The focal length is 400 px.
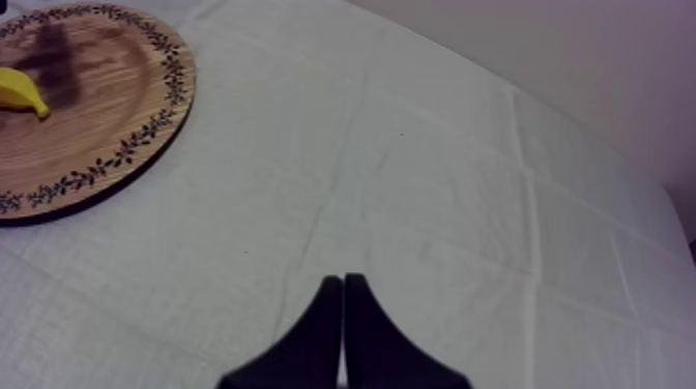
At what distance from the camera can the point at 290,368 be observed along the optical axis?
0.063 m

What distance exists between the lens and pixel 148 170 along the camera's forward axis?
0.926 feet

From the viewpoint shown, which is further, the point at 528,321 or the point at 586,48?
the point at 586,48

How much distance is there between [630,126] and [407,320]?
603mm

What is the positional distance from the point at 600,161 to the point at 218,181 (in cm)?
58.2

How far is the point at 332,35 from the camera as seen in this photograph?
0.484 m

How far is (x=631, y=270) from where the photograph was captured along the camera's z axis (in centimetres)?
44.8

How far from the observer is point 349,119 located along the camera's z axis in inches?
15.76

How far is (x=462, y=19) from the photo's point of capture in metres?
0.545

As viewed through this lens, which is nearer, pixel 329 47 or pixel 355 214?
pixel 355 214

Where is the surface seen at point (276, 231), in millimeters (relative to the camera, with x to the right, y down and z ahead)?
(-62, 26, 294)

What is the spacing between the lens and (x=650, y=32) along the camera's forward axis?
502mm

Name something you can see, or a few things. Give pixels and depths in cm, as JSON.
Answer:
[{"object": "board", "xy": [92, 113], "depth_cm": 28.8}]

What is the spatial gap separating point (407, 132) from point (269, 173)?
6.48 inches

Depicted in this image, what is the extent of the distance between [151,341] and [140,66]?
0.855 feet

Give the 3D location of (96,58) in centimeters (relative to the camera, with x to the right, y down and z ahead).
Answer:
(-26.5, -13.9, 32.5)

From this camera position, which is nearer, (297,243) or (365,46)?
(297,243)

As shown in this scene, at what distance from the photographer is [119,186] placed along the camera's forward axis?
26.2cm
